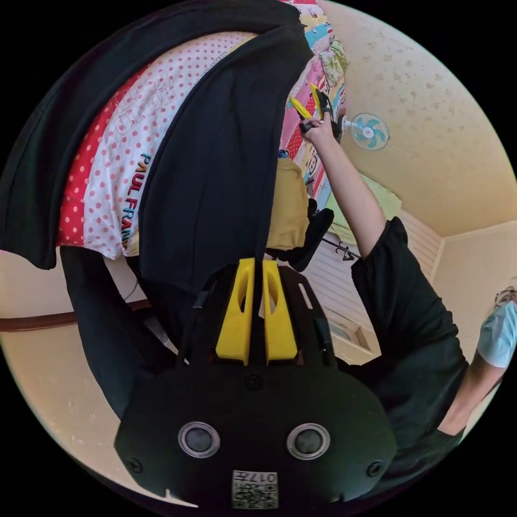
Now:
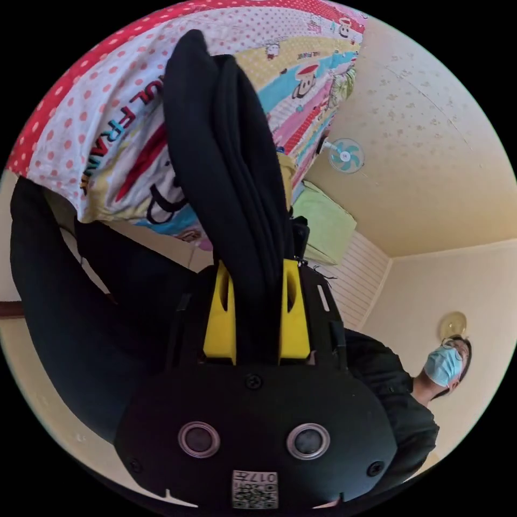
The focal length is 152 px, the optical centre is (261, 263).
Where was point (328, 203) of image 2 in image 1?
[367, 185]
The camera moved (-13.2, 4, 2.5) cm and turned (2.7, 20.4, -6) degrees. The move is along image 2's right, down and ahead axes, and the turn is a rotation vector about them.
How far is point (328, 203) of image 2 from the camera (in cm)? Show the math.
In image 1: (367, 185)
Lens distortion: too large to triangulate
Estimated depth ~ 209.8 cm
